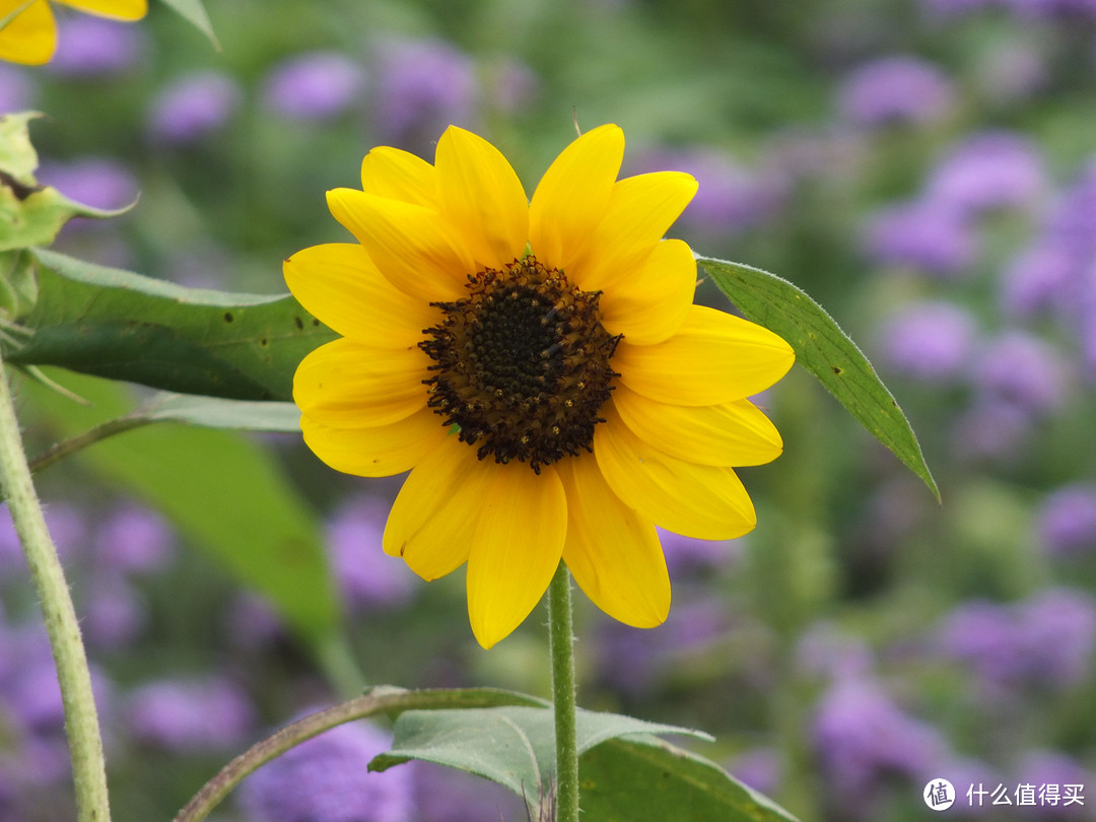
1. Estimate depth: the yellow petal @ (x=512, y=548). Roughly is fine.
about 0.30 m
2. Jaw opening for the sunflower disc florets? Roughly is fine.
about 0.03 m
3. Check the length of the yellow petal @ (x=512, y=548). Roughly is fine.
about 0.03 m
